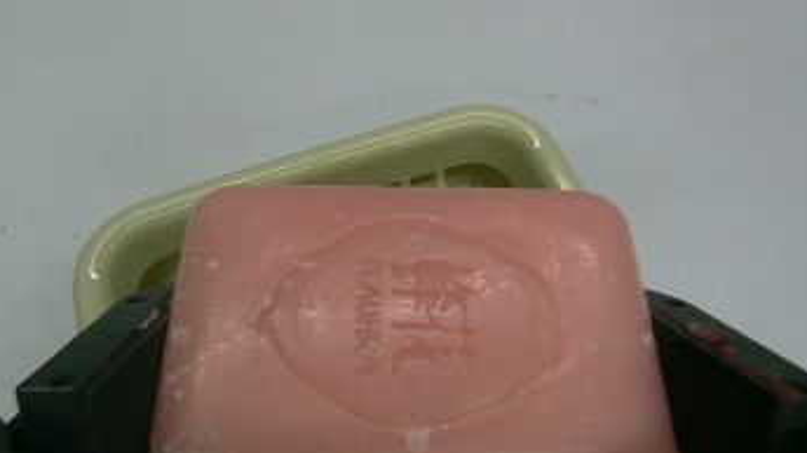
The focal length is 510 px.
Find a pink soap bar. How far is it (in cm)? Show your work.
Position in the image: (411, 367)
Edges: (166, 343), (652, 351)
Apparent size = √((652 − 166)² + (351 − 343)²) = 486 px
True size ≈ 6.8 cm
Depth = focal length × true size / apparent size = 510 × 6.8 / 486 = 7.1 cm
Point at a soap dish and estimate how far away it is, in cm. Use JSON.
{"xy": [475, 146], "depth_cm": 13.3}
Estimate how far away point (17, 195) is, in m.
0.165
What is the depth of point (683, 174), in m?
0.158
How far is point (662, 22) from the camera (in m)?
0.182
